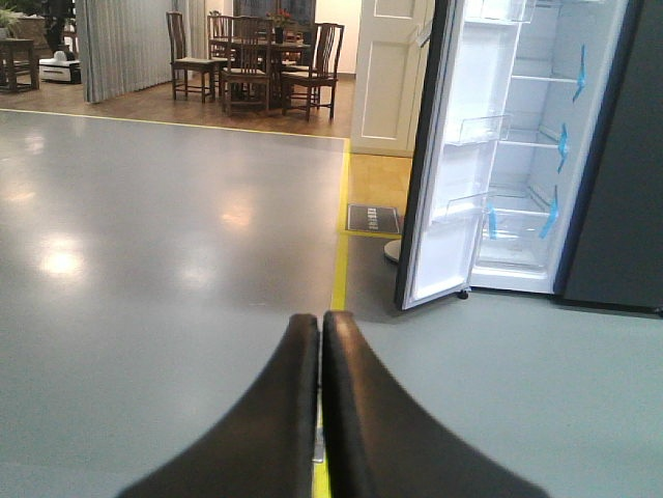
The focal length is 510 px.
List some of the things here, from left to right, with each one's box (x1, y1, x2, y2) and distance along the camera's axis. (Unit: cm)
1. open white refrigerator: [396, 0, 629, 309], 227.0 cm
2. white door: [396, 0, 521, 309], 183.6 cm

